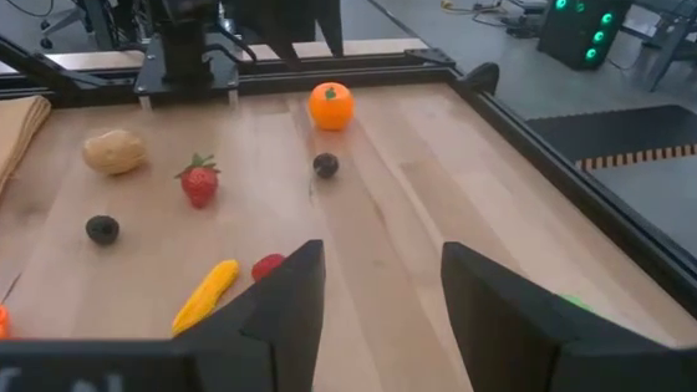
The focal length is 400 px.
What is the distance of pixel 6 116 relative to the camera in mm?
415

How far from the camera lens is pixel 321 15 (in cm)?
33.8

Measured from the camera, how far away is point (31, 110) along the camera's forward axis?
1.414 feet

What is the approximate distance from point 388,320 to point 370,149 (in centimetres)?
21.9

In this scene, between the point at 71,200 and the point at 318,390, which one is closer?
the point at 318,390

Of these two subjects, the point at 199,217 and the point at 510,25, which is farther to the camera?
the point at 510,25

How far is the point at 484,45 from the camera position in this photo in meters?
3.32

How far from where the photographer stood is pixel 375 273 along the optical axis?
315 mm

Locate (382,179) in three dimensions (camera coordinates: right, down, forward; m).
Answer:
(0.034, -0.016, 0.410)

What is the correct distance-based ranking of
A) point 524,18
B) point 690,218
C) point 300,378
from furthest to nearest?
point 524,18
point 690,218
point 300,378

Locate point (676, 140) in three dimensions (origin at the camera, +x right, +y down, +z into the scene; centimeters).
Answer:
(182.8, -31.2, 225.7)

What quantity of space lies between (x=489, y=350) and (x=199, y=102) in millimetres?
507

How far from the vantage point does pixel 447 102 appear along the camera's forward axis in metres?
0.56

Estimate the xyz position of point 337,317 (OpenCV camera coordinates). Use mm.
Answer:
(-8, 85, 280)

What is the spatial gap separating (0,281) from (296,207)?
0.753 feet

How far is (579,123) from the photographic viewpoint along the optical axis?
2345mm

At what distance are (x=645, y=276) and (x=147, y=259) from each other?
40.0 cm

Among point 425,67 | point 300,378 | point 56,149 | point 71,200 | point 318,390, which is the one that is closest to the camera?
point 300,378

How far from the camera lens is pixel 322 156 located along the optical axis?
1.320 ft

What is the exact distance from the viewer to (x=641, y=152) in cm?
212.3

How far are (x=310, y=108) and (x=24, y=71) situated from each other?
32.9 cm

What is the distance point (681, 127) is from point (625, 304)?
9.032 feet

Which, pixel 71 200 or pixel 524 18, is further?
pixel 524 18
